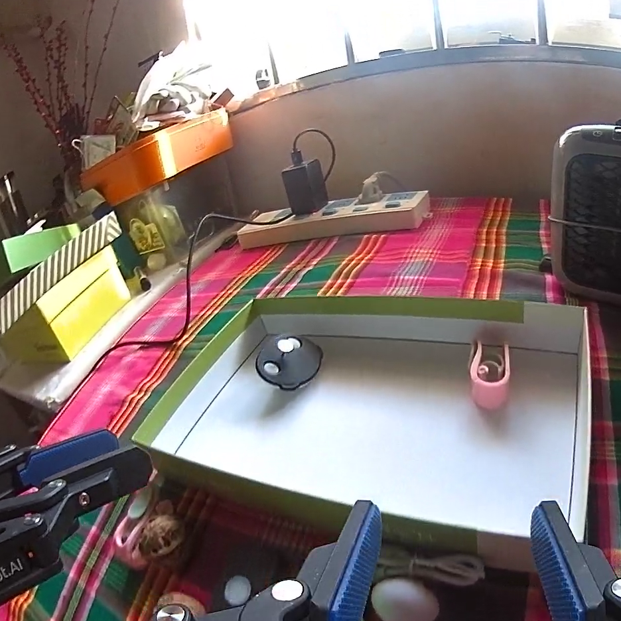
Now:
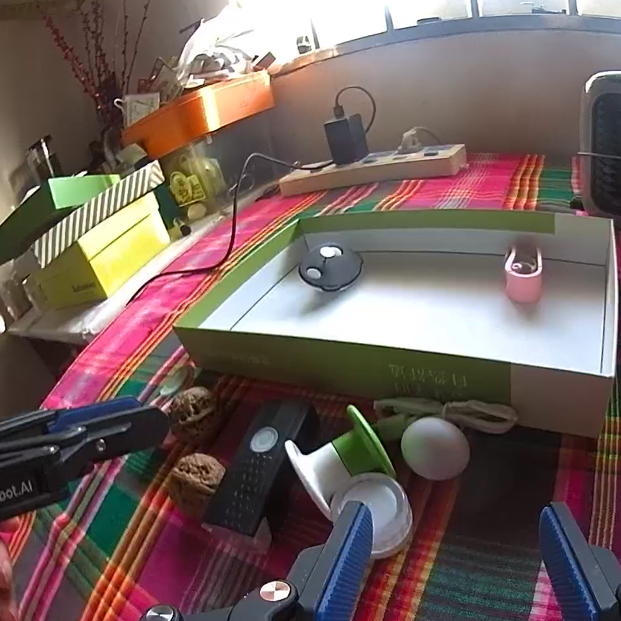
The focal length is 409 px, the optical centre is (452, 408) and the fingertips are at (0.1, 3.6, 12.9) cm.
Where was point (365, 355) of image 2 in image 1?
[328, 507]
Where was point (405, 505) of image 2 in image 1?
out of view
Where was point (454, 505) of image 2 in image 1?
out of view
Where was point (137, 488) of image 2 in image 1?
[120, 607]
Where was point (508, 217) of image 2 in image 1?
[473, 305]
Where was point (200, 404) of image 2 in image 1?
[168, 536]
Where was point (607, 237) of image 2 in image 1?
[580, 325]
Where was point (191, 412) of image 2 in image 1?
[161, 544]
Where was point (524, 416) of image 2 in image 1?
[492, 561]
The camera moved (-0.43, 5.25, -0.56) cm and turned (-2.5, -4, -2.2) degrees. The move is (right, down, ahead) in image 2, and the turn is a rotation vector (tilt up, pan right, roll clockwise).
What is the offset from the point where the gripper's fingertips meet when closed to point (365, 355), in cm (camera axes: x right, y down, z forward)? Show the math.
In image 1: (328, 507)
Lens distortion: small
Corrected for the turn = (328, 507) rotated by (2.5, 4, 2.2) degrees = (356, 483)
Disparity in y = 483 - 355 = 128 px
Pixels from centre = 483 - 408 = 75 px
Depth = (focal length * move down - pixels from centre * move ahead) / disparity = (409 * 5.25 - 75 * (-0.56)) / 128 = (2147.25 - (-42)) / 128 = 2189.25 / 128 = 17.1 cm
Right of the camera = (x - centre x) * depth / focal length = (365 - 452) * 17.1 / 409 = -3.6 cm
Down from the camera = (y - centre y) * depth / focal length = (355 - 408) * 17.1 / 409 = -2.2 cm
Offset = (right, down, depth) - fingertips = (-3.6, -2.2, 17.1) - (0.1, 3.6, 12.9) = (-3.7, -5.8, 4.2) cm
Between the fingers? no
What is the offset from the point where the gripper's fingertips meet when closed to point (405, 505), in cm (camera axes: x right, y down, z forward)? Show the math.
In image 1: out of view, so can't triangulate
Depth: about 13.4 cm
Right of the camera = (x - centre x) * depth / focal length = (405 - 452) * 13.4 / 409 = -1.5 cm
Down from the camera = (y - centre y) * depth / focal length = (505 - 408) * 13.4 / 409 = 3.2 cm
Offset = (right, down, depth) - fingertips = (-1.5, 3.2, 13.4) - (0.1, 3.6, 12.9) = (-1.6, -0.4, 0.5) cm
Between the fingers? maybe
